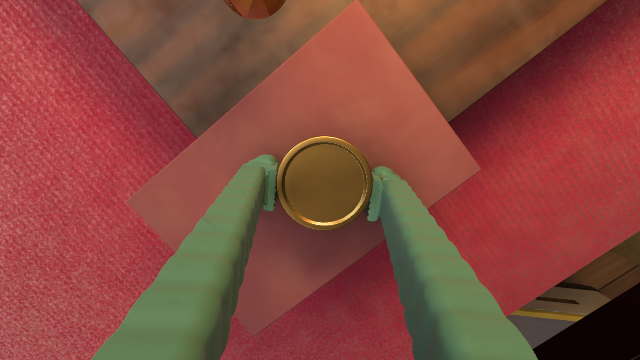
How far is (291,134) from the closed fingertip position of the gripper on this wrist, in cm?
5.9

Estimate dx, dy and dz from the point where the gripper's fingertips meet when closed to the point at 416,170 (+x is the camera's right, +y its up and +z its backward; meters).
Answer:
(0.092, 0.016, -0.008)

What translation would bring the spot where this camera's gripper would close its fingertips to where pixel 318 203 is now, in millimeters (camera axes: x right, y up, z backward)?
(-4, -14, 37)

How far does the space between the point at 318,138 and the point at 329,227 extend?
76 millimetres

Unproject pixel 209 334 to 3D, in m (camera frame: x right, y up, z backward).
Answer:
(-0.028, -0.039, -0.081)

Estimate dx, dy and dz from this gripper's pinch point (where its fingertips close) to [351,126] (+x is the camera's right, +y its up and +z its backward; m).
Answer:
(0.028, 0.058, -0.001)

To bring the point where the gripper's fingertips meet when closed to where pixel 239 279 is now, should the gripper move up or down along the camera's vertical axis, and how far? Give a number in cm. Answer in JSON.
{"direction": "down", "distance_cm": 3.8}

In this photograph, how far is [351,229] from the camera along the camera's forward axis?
32.5cm

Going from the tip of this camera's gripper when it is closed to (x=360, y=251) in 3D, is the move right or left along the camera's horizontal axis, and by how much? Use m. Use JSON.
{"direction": "right", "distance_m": 0.039}

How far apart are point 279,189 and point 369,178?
2.94 inches

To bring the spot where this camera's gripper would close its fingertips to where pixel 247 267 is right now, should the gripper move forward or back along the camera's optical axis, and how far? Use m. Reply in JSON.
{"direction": "forward", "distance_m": 0.032}

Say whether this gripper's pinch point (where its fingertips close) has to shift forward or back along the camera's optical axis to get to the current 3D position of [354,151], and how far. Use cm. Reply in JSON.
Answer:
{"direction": "back", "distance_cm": 4.8}

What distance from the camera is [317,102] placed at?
0.986 feet

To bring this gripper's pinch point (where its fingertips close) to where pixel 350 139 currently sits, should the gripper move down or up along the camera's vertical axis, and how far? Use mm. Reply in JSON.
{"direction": "up", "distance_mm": 45}

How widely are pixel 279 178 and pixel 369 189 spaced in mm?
75

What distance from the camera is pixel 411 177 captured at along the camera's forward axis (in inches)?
12.31

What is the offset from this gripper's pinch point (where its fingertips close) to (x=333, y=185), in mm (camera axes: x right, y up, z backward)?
(9, 2, 40)

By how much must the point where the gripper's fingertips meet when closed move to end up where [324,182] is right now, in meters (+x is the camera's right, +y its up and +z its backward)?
(0.001, 0.004, 0.041)

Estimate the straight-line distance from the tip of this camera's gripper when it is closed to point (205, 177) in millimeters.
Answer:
118

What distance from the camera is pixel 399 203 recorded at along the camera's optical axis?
20.8 centimetres
